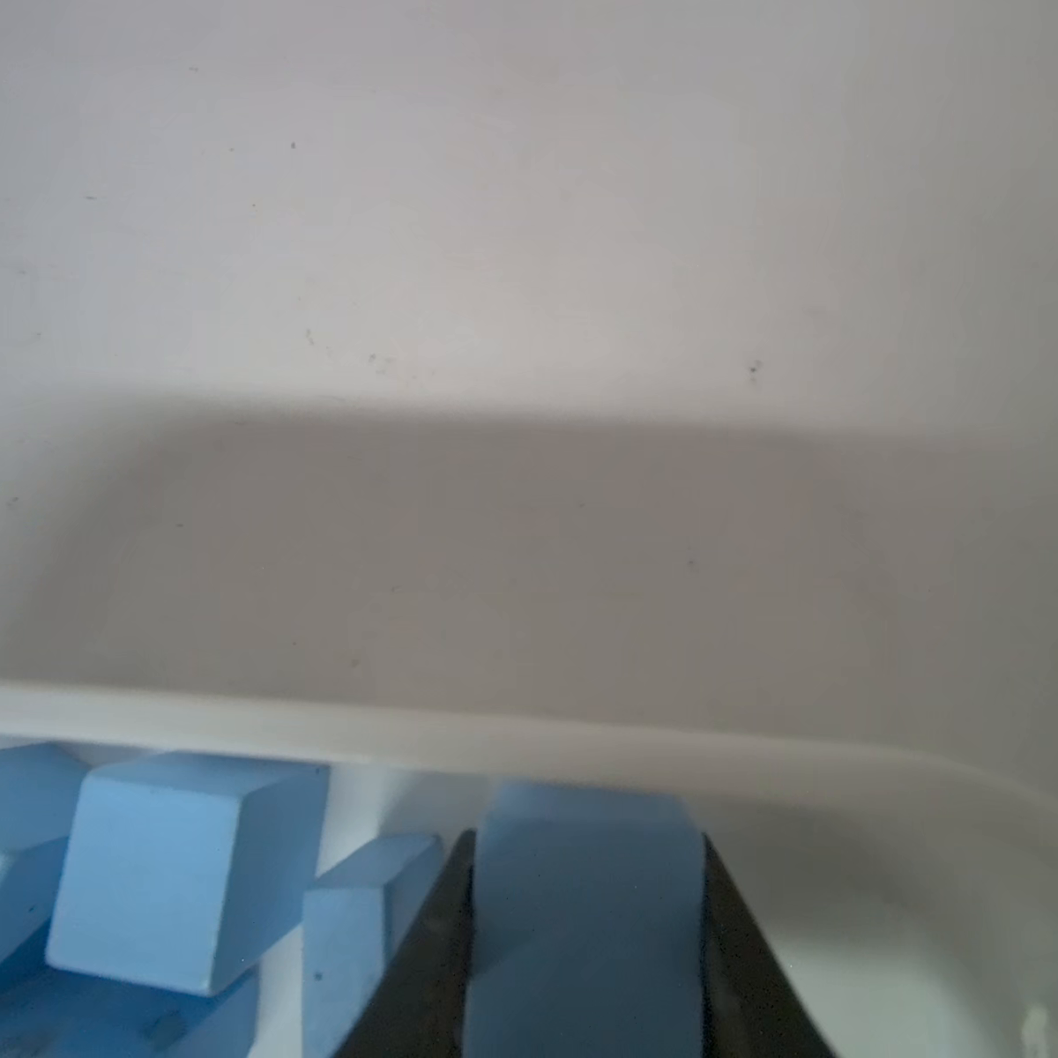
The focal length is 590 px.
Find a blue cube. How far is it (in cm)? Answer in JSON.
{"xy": [590, 861], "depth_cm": 7.7}
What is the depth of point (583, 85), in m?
0.16
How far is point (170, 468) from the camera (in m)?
0.15
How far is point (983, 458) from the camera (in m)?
0.13
